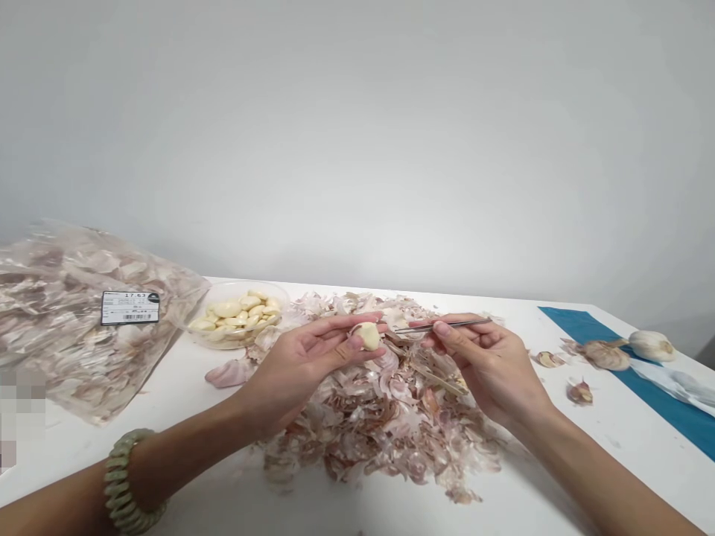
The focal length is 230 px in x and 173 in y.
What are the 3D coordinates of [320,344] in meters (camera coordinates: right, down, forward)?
(-0.034, 0.093, 0.215)

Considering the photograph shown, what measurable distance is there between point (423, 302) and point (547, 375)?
0.742ft

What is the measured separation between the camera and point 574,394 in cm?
29.2

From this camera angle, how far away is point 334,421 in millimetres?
204

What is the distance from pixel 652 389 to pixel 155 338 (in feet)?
2.12

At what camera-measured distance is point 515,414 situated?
17.2cm

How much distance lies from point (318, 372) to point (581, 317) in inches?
24.08

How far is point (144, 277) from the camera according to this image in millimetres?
276

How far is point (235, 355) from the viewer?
0.950 ft

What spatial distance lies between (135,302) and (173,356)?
0.10 meters

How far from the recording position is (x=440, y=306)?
1.538 ft

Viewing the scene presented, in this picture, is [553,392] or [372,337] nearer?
[372,337]

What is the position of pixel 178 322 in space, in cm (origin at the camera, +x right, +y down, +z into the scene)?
(-22.1, 8.9, 28.9)

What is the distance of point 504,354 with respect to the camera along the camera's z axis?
191mm

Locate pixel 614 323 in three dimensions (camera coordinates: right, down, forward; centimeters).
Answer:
(55.4, 16.0, 50.6)

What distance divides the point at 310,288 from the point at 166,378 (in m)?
0.26

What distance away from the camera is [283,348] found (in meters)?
0.19

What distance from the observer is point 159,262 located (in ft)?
1.04

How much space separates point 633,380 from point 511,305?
20.9 cm
